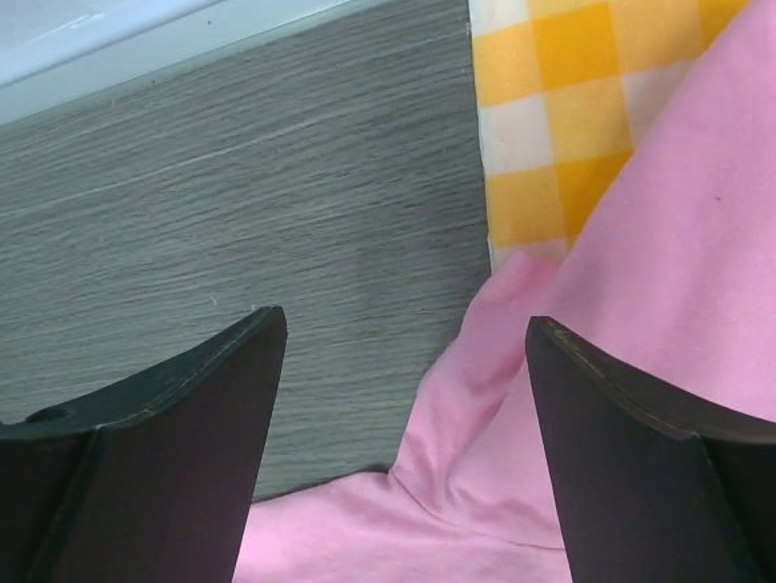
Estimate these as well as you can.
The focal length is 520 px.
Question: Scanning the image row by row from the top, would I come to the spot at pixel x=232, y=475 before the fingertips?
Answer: No

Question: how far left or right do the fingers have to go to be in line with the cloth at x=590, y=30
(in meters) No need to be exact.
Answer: Right: 0.06 meters

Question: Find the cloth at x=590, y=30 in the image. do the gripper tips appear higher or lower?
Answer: Lower

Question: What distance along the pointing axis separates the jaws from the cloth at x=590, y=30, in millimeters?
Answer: 92 millimeters

